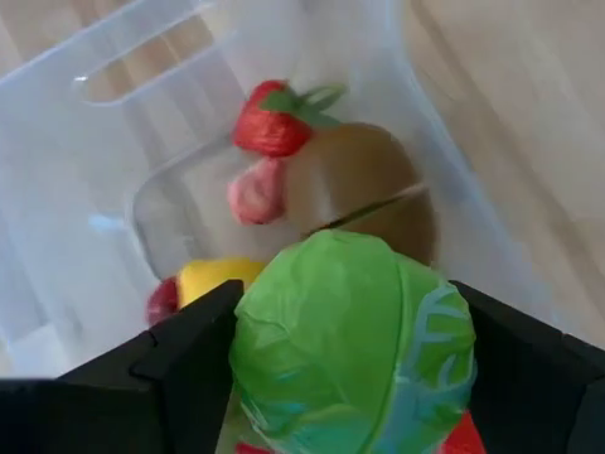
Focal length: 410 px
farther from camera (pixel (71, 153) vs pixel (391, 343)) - Pixel (71, 153).
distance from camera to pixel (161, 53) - 19.4cm.
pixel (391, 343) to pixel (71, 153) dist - 18.2cm.
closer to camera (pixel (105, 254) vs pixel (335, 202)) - Pixel (335, 202).
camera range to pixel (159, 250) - 18.7cm.
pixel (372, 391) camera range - 7.1cm.
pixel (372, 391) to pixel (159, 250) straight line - 14.1cm.
